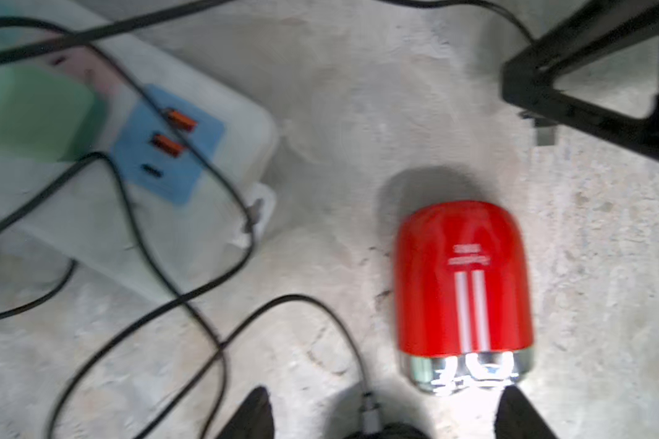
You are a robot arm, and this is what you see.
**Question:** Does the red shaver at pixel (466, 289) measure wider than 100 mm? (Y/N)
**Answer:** N

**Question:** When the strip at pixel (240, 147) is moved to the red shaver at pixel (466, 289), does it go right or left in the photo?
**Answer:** right

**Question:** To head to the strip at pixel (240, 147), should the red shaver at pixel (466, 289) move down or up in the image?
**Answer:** up

